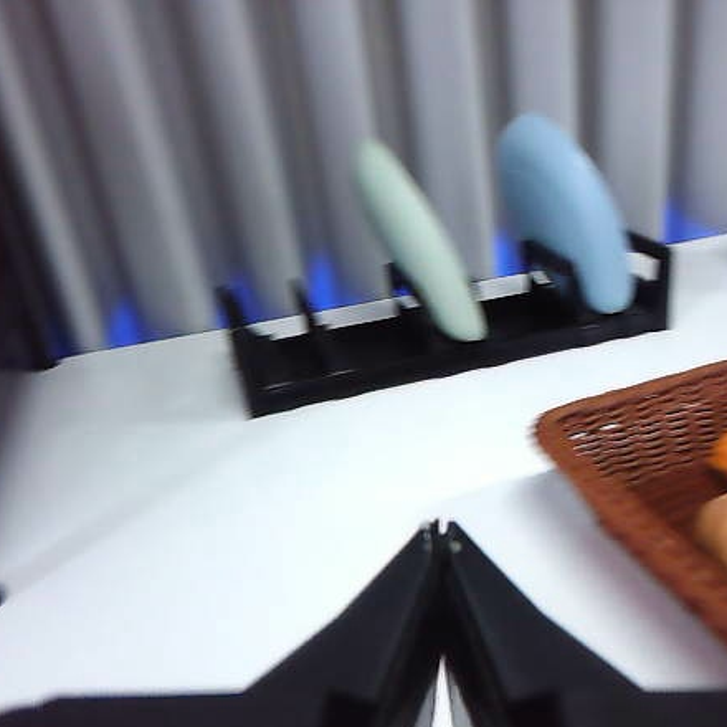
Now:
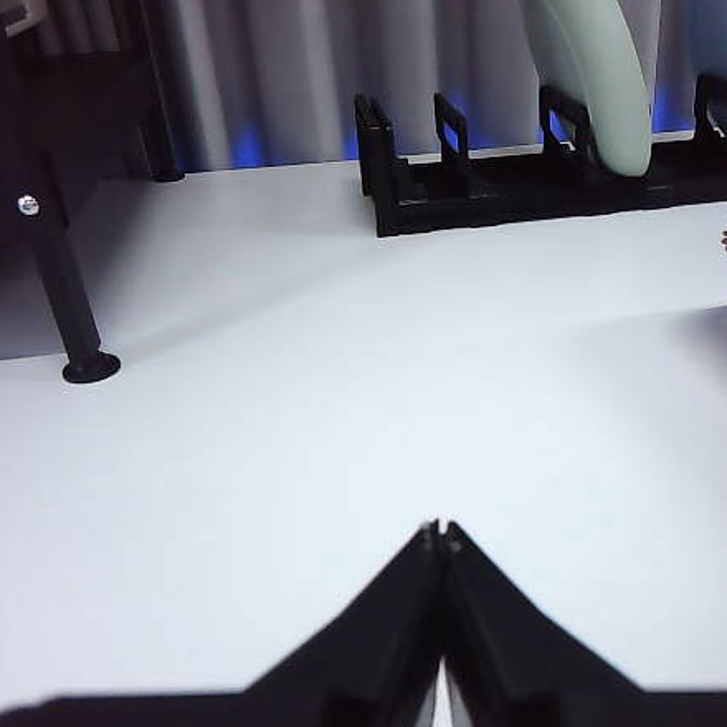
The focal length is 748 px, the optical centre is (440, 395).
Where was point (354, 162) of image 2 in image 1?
[223, 333]
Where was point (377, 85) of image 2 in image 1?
[241, 257]
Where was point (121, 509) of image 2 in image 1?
out of view
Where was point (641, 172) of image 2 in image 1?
[478, 337]
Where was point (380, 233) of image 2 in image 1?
[251, 414]
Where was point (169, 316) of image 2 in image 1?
[49, 532]
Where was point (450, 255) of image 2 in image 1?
[315, 433]
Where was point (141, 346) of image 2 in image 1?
[25, 570]
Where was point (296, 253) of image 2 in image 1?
[171, 444]
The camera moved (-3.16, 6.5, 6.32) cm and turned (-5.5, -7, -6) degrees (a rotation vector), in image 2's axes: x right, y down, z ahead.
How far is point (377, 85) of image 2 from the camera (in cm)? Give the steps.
Same point in image 1: (241, 257)
Lens distortion: small
With the camera's turn undone = (241, 257) rotated by (5.5, 7, 6) degrees = (352, 170)
Shift in y = 170 - 85 = 85 px
Pixels from centre = 170 - 395 = -225 px
Depth = (focal length × move down - pixels from centre × move ahead) / shift = (748 × 6.5 - (-225) × 6.32) / 85 = (4862 - (-1422)) / 85 = 6284 / 85 = 73.9 cm
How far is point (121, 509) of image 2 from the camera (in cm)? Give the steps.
Same point in image 1: out of view, so can't triangulate
Estimated depth ≈ 30.8 cm
